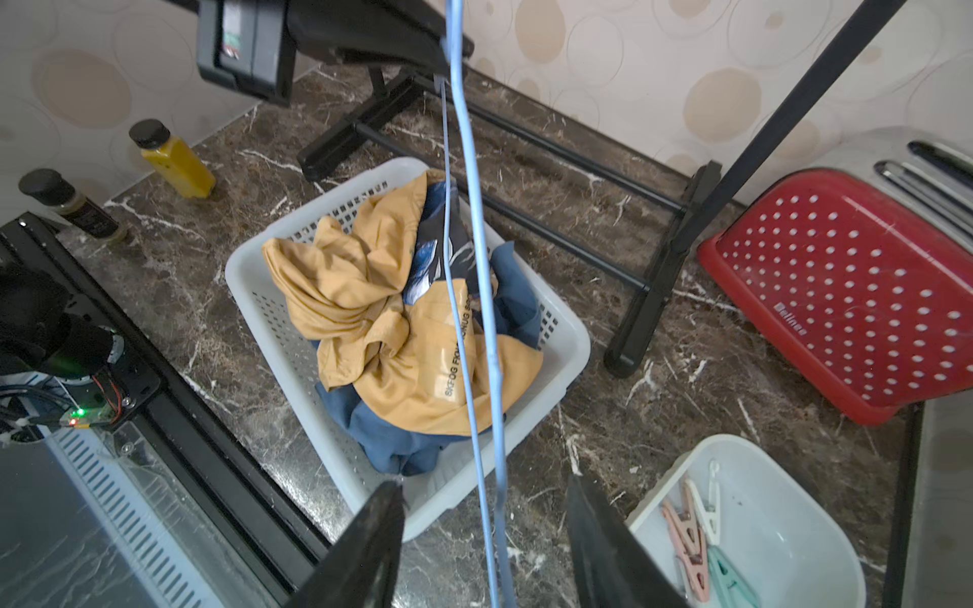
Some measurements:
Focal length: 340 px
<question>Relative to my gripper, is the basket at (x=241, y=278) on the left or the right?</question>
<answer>left</answer>
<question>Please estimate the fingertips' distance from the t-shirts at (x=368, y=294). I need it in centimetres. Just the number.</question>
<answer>24.0</answer>
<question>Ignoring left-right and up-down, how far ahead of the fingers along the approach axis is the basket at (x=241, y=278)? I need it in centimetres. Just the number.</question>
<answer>27.7</answer>
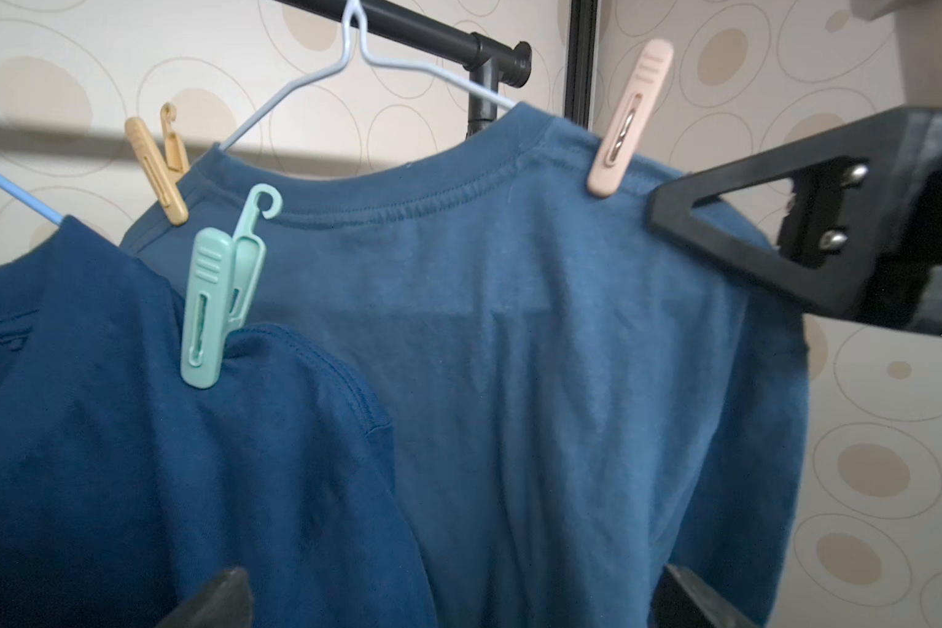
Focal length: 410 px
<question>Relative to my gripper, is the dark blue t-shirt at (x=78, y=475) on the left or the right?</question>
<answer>left</answer>
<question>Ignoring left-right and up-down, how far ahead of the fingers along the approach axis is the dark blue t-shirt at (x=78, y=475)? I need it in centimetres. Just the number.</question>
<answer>6.3</answer>
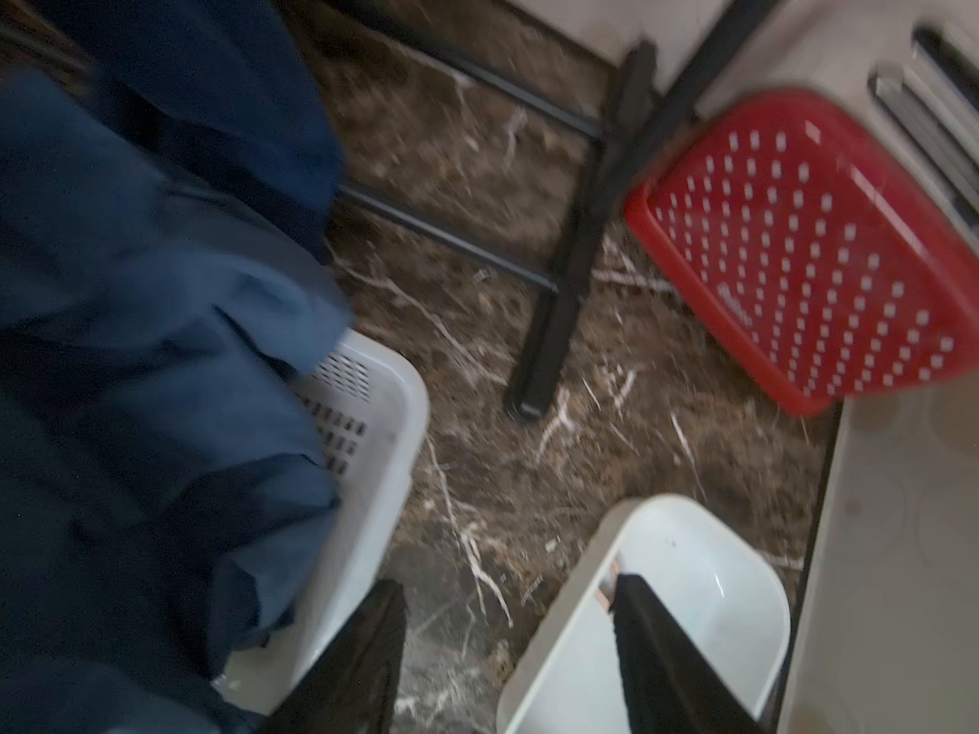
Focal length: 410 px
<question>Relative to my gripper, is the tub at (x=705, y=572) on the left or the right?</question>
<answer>right</answer>
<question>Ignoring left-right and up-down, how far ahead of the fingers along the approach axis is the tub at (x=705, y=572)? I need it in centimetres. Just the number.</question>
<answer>20.0</answer>
